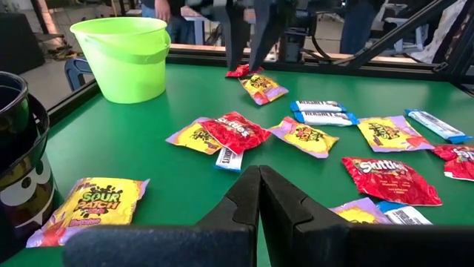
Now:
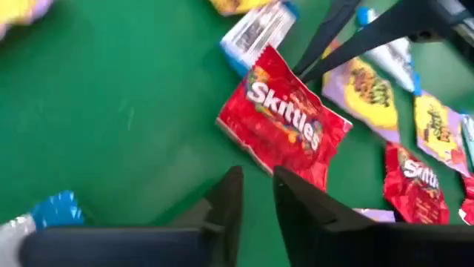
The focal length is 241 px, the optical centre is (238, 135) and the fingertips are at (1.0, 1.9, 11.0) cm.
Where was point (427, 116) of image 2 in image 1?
[371, 131]
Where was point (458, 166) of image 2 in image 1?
[421, 146]
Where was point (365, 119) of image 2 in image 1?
[310, 152]
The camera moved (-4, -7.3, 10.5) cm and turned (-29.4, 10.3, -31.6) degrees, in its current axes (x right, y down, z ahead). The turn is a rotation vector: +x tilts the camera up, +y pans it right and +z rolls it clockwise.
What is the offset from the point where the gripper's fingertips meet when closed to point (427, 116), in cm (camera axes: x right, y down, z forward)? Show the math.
In image 1: (371, 131)
Lens distortion: small
With the camera's turn undone = (371, 131) rotated by (29.4, -10.3, 31.6) degrees = (343, 71)
Parallax in x = 343 - 427 = -84 px
Pixels from centre = 343 - 238 = 105 px
Depth = (focal length * move right - pixels from centre * move ahead) / parallax = (241 * (-4) - 105 * 10.5) / (-84) = (-964 - 1102.5) / (-84) = -2066.5 / (-84) = 24.6 cm
Right of the camera: about 19.6 cm
Down from the camera: about -1.9 cm
From the fingertips = (right, down, depth) - fingertips = (19.6, -1.9, 24.6) - (1.0, 1.9, 11.0) = (18.6, -3.8, 13.6) cm
Would closing now pinch that exact spot? no
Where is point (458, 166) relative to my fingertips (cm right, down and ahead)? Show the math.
In image 1: (421, 146)
Lens distortion: small
With the camera's turn undone = (421, 146) rotated by (29.4, -10.3, 31.6) degrees = (366, 106)
Parallax in x = 366 - 458 = -92 px
Pixels from centre = 366 - 238 = 128 px
Depth = (focal length * move right - pixels from centre * move ahead) / parallax = (241 * (-4) - 128 * 10.5) / (-92) = (-964 - 1344) / (-92) = -2308 / (-92) = 25.1 cm
Right of the camera: about 23.2 cm
Down from the camera: about 3.3 cm
From the fingertips = (right, down, depth) - fingertips = (23.2, 3.3, 25.1) - (1.0, 1.9, 11.0) = (22.2, 1.4, 14.1) cm
Would closing now pinch that exact spot? no
